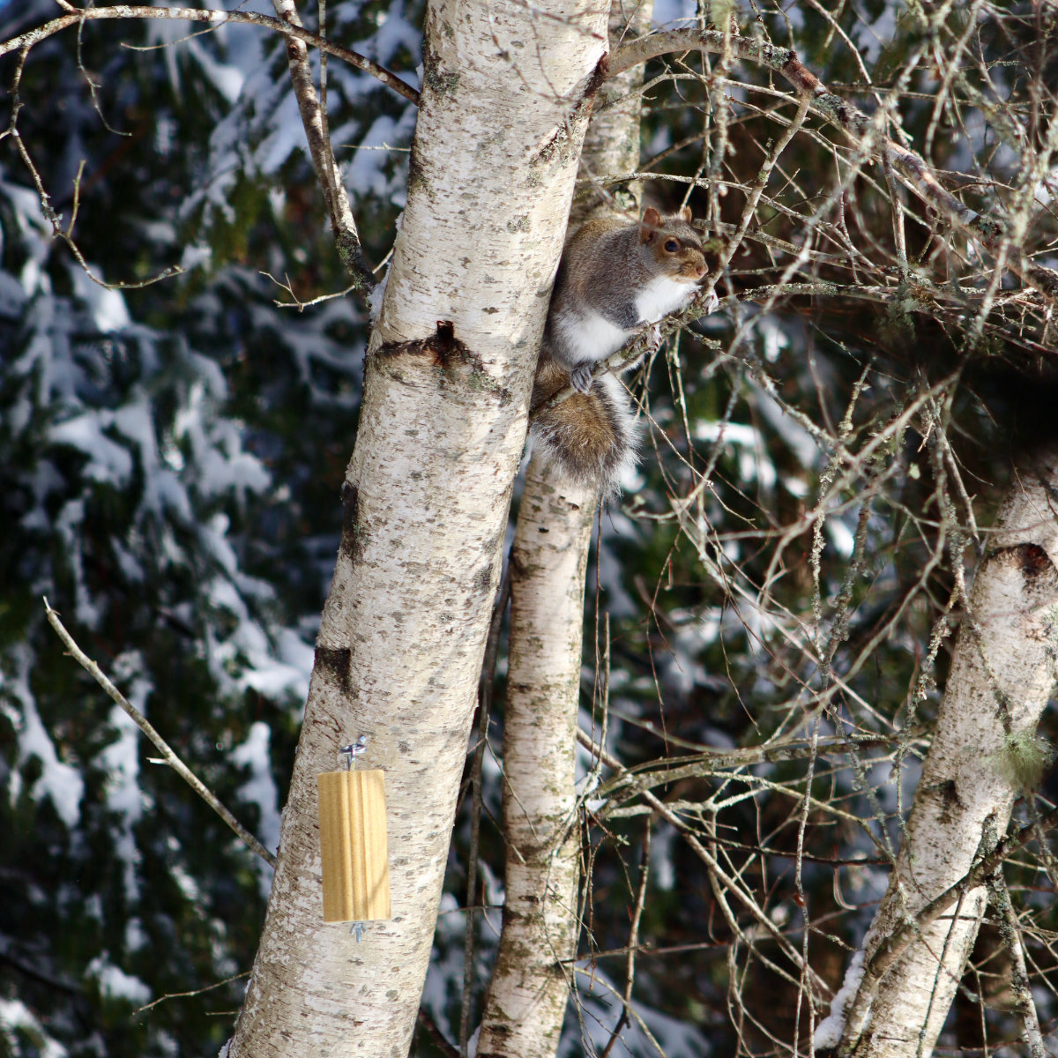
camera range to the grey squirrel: 1.5 meters
